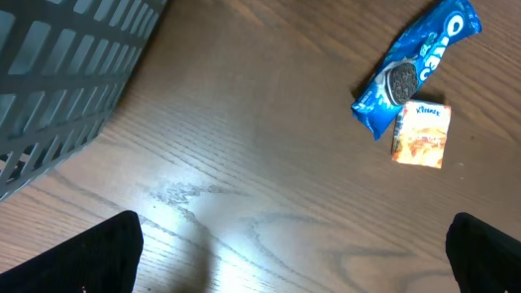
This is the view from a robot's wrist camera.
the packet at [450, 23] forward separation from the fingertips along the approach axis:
0.277 meters
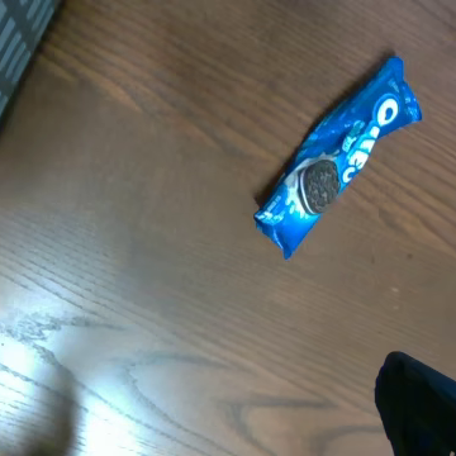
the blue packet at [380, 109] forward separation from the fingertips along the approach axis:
0.278 meters
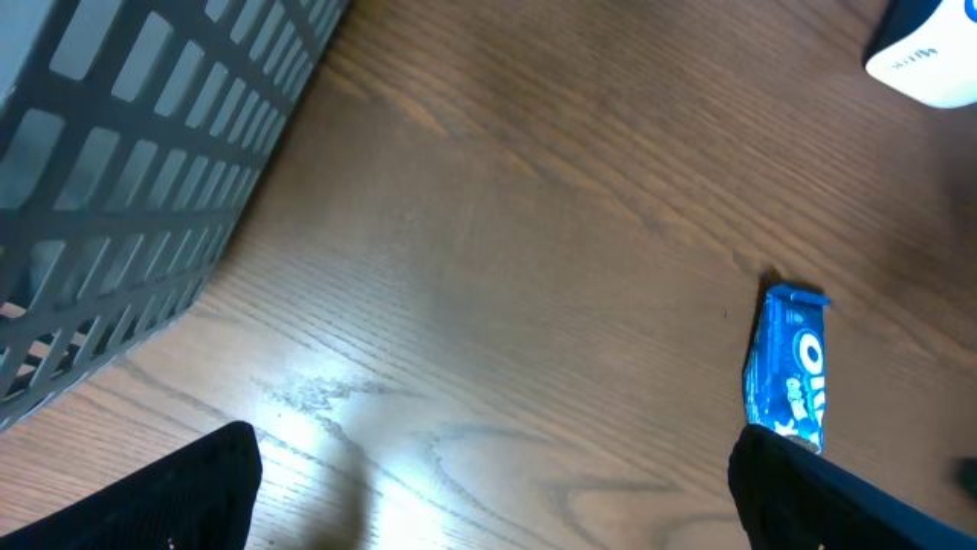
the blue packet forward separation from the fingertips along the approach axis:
0.236 meters
